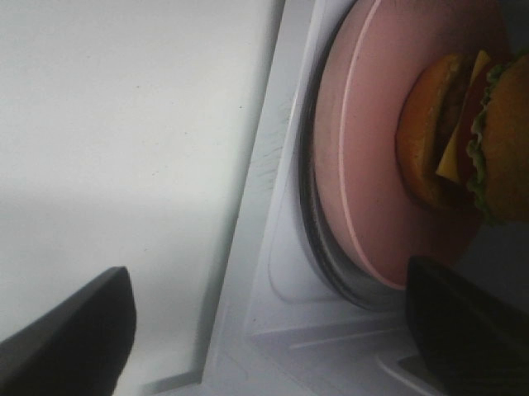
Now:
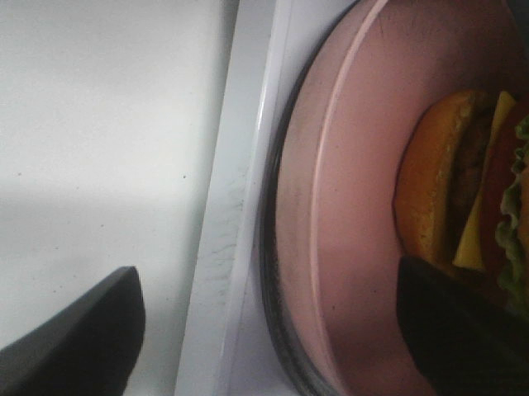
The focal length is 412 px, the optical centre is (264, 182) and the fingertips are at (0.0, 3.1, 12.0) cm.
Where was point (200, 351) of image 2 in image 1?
[251, 225]
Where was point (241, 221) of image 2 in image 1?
[287, 131]
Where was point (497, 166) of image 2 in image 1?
[471, 101]
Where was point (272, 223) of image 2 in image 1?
[311, 129]
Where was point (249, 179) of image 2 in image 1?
[294, 102]
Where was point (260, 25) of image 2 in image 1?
out of view
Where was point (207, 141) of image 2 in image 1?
[258, 82]
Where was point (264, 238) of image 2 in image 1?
[302, 146]
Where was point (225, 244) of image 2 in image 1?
[274, 148]
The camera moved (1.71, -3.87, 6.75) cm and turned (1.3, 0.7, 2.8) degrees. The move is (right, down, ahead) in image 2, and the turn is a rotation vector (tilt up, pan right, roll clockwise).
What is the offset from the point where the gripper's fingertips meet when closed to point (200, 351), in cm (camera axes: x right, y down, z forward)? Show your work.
Match in image 1: (251, 225)
Lens distortion: small
Corrected for the turn = (251, 225) rotated by (-1.3, -0.7, -2.8) degrees = (248, 235)
Shift in y = 235 - 351 = -116 px
Pixels from centre = 235 - 182 = 53 px
Depth = (focal length · move down - pixels from centre · move ahead) / shift = (412 · (-3.87) - 53 · 6.75) / (-116) = (-1594.44 - 357.75) / (-116) = -1952.19 / (-116) = 16.8 cm
Right of the camera = (x - centre x) · depth / focal length = (200 - 264) · 16.8 / 412 = -2.6 cm
Down from the camera = (y - centre y) · depth / focal length = (351 - 182) · 16.8 / 412 = 6.9 cm
From the fingertips = (right, down, depth) - fingertips = (-2.6, 6.9, 16.8) - (0.0, 3.1, 12.0) = (-2.6, 3.8, 4.8) cm
Is that point where the fingertips would close? no
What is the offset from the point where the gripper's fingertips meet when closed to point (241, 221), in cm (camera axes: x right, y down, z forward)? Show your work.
Match in image 1: (287, 131)
Lens distortion: small
Corrected for the turn = (287, 131) rotated by (-1.3, -0.7, -2.8) degrees = (280, 140)
Shift in y = 140 - 221 = -81 px
Pixels from centre = 140 - 182 = -42 px
Depth = (focal length · move down - pixels from centre · move ahead) / shift = (412 · (-3.87) - (-42) · 6.75) / (-81) = (-1594.44 - (-283.5)) / (-81) = -1310.94 / (-81) = 16.2 cm
Right of the camera = (x - centre x) · depth / focal length = (241 - 264) · 16.2 / 412 = -0.9 cm
Down from the camera = (y - centre y) · depth / focal length = (221 - 182) · 16.2 / 412 = 1.5 cm
From the fingertips = (right, down, depth) - fingertips = (-0.9, 1.5, 16.2) - (0.0, 3.1, 12.0) = (-0.9, -1.6, 4.2) cm
Is that point where the fingertips would close? no
